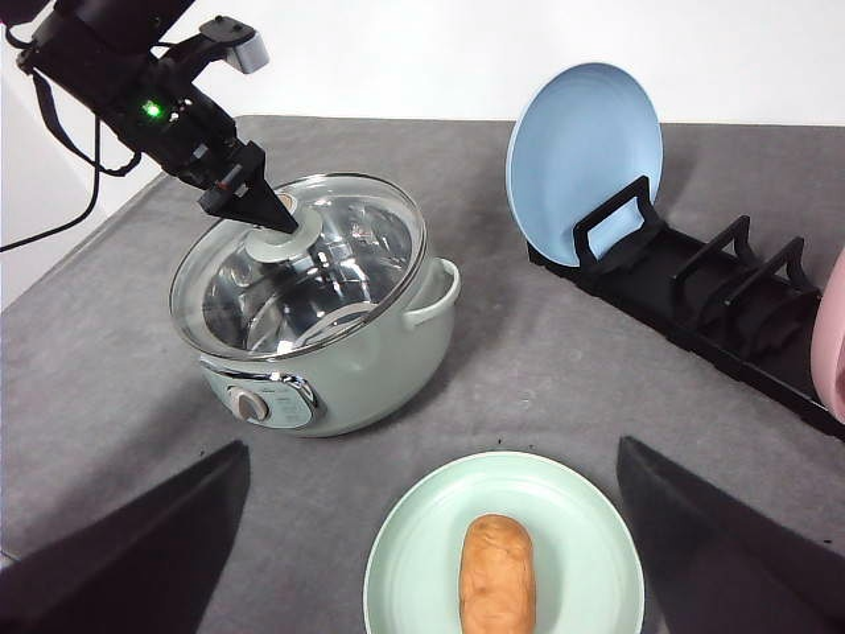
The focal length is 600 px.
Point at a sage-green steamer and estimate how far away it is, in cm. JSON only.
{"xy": [316, 309], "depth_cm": 64.8}
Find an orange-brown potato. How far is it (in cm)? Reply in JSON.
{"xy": [498, 575], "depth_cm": 40.4}
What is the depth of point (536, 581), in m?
0.44
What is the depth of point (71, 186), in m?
1.54
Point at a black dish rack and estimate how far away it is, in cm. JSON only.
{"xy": [701, 299], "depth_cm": 56.9}
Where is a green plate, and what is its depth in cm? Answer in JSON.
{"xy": [404, 568], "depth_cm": 46.5}
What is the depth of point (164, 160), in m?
0.44
